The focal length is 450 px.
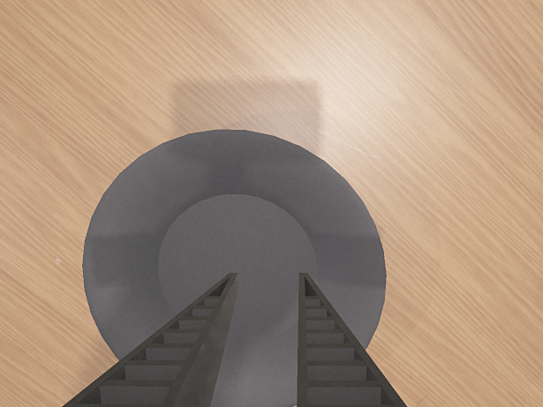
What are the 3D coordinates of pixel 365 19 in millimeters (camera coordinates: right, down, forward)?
(42, -82, 196)

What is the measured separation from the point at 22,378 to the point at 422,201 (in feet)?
0.77

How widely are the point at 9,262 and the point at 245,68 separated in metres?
0.16

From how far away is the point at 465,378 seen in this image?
0.23 metres

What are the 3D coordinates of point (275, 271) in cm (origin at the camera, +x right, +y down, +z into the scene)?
(0.2, 3.4, 22.3)

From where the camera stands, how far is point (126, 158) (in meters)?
0.22

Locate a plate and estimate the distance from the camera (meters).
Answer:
(223, 228), 0.220 meters

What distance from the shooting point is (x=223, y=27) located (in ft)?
0.66

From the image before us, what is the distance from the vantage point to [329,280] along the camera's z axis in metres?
0.22

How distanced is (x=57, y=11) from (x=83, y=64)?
0.03 meters

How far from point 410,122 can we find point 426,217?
4.7 centimetres

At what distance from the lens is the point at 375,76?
0.20 metres

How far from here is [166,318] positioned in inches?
9.10

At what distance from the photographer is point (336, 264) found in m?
0.21

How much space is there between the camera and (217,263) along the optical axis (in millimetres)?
224
